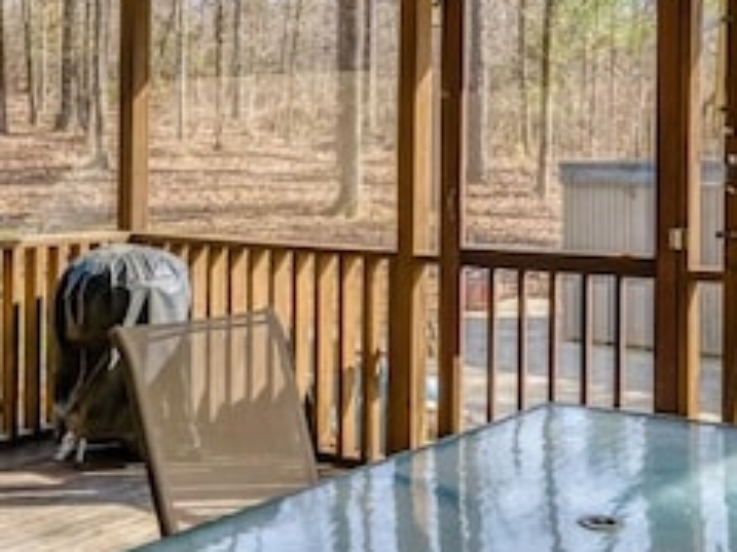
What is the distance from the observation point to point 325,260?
484cm

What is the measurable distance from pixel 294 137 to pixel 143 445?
124 inches

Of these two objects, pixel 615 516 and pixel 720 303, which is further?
pixel 720 303

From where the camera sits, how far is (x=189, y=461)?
2127 mm

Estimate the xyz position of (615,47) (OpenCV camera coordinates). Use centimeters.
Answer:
(93, -88, 408)

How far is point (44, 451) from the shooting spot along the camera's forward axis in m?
4.78

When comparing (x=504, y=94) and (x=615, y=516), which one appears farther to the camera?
(x=504, y=94)

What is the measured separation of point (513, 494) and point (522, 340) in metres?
2.49

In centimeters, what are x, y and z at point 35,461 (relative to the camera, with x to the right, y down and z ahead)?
(-144, 79, 464)

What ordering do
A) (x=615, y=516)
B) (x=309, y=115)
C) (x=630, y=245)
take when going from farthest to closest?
(x=309, y=115)
(x=630, y=245)
(x=615, y=516)

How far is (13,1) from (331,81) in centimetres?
151

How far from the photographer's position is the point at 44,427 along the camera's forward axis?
16.5 feet

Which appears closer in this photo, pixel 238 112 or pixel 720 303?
pixel 720 303

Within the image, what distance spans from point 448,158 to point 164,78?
1.68 meters

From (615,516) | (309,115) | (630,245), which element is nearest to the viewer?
(615,516)

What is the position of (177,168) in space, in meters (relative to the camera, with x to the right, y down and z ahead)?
(-0.97, -0.55, 5.34)

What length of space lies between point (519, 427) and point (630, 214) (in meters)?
1.83

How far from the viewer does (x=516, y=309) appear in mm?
4563

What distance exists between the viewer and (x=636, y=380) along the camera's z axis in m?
4.70

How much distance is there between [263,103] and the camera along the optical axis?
5055 mm

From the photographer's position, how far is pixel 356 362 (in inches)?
192

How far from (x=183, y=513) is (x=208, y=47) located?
3.51 m

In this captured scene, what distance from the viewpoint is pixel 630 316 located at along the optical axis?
14.0 feet
